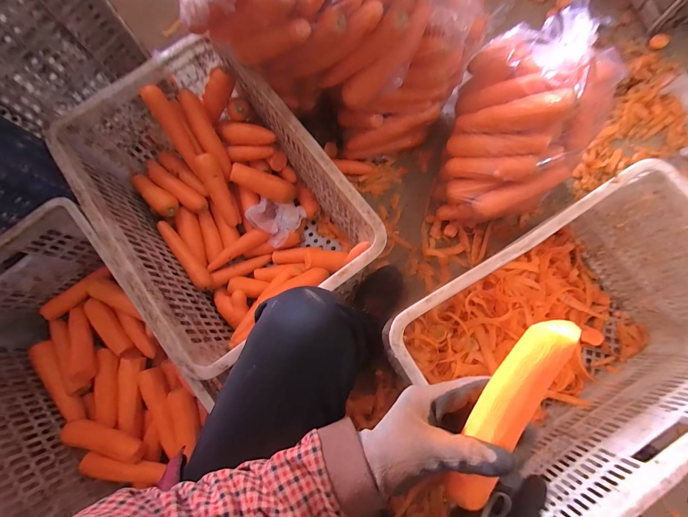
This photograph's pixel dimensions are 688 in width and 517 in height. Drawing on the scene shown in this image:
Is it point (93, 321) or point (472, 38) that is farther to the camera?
point (93, 321)

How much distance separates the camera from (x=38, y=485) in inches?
20.09

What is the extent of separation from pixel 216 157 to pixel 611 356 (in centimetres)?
92.6

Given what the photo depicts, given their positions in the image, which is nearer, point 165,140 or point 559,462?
point 559,462

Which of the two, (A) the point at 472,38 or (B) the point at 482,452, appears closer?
(B) the point at 482,452

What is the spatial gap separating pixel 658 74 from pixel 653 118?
0.341 feet

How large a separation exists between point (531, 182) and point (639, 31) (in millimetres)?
658

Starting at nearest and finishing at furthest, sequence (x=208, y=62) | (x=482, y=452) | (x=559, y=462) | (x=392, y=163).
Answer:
1. (x=482, y=452)
2. (x=559, y=462)
3. (x=208, y=62)
4. (x=392, y=163)

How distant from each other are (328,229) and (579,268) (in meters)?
0.562

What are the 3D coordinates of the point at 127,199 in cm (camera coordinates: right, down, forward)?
(-42.3, -11.6, 62.1)

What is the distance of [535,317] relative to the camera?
2.166ft

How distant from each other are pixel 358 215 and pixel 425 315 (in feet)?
0.982

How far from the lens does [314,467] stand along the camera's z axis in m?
0.270

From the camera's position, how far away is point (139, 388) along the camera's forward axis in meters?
0.626

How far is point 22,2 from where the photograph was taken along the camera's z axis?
1.634 feet

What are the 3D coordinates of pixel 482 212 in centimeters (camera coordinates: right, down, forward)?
(29.0, -9.7, 66.9)

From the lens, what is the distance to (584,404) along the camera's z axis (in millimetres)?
620

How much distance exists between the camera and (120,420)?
0.619 meters

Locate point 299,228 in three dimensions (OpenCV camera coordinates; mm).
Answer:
(-103, -69, 733)

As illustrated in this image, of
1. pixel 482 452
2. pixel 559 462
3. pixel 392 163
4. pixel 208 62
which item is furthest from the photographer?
pixel 392 163

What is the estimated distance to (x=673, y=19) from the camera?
2.644 ft

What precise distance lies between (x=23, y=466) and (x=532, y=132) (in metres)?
1.026

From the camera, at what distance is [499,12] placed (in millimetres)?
864
